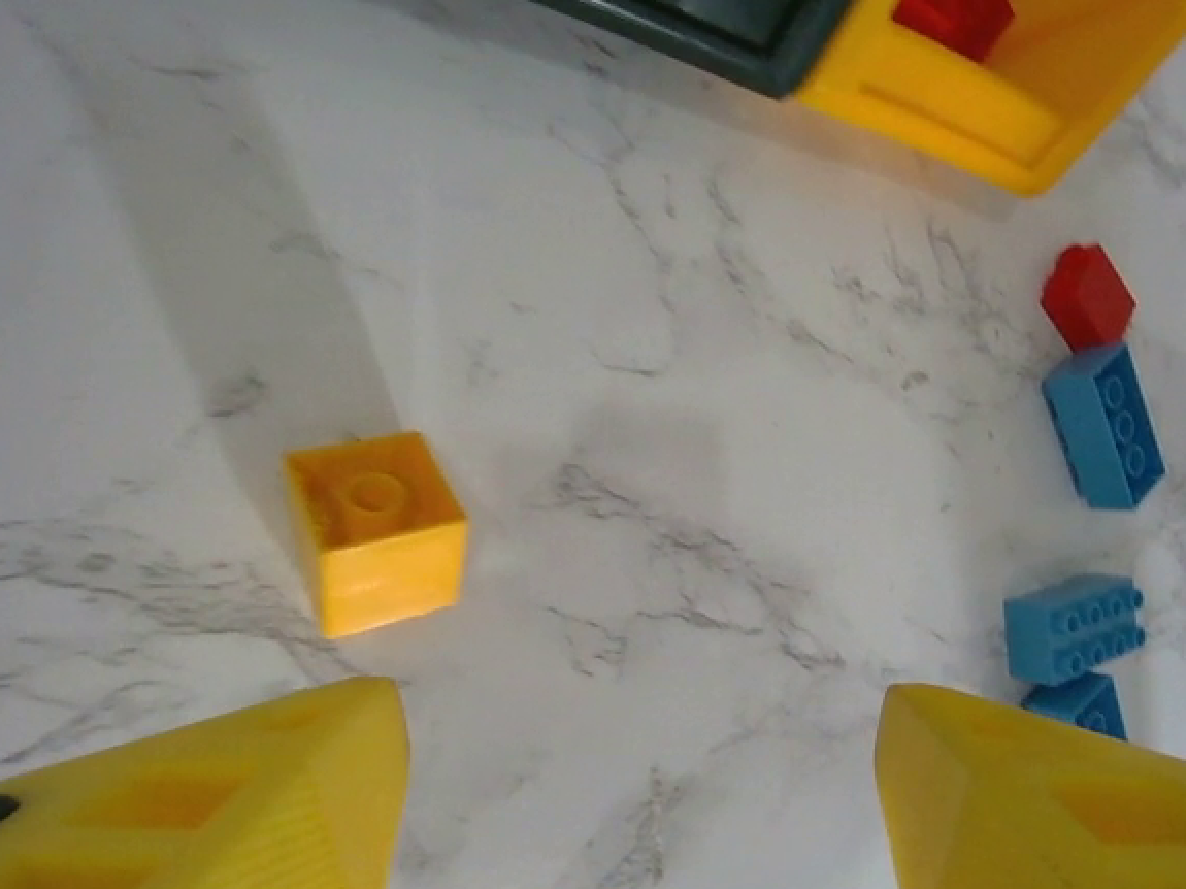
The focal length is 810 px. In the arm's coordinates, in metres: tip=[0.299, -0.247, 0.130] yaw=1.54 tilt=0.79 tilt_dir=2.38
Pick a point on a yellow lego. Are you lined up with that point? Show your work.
Yellow lego: at (378, 514)
Going straight down, the gripper lands at: (393, 616)
Offset right in the picture ≈ -0.007 m
Offset up in the picture ≈ 0.022 m
Picture right, in the arm's axes = (cos(yaw), sin(yaw)) = (cos(1.54), sin(1.54)) = (0.031, 1.000)
Picture up, in the arm's axes = (-sin(yaw), cos(yaw)) = (-1.000, 0.031)
Move = offset right * picture right + offset up * picture up = -0.007 * (0.031, 1.000) + 0.022 * (-1.000, 0.031) = (-0.022, -0.006) m
New position = tip + move = (0.299, -0.247) + (-0.022, -0.006) = (0.277, -0.253) m
Length of the move = sqrt((-0.022)^2 + (-0.006)^2) = 0.023 m
Lined up (within 0.02 m)? 0.023 >= 0.02, so no
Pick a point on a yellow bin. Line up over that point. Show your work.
Yellow bin: at (1011, 118)
Going straight down, the gripper lands at: (393, 616)
Offset right in the picture ≈ 0.190 m
Offset up in the picture ≈ 0.153 m
Picture right, in the arm's axes = (cos(yaw), sin(yaw)) = (cos(1.54), sin(1.54)) = (0.031, 1.000)
Picture up, in the arm's axes = (-sin(yaw), cos(yaw)) = (-1.000, 0.031)
Move = offset right * picture right + offset up * picture up = 0.190 * (0.031, 1.000) + 0.153 * (-1.000, 0.031) = (-0.147, 0.195) m
New position = tip + move = (0.299, -0.247) + (-0.147, 0.195) = (0.152, -0.052) m
Length of the move = sqrt((-0.147)^2 + 0.195^2) = 0.244 m
Lined up before the move (within 0.02 m)? 0.244 >= 0.02, so no
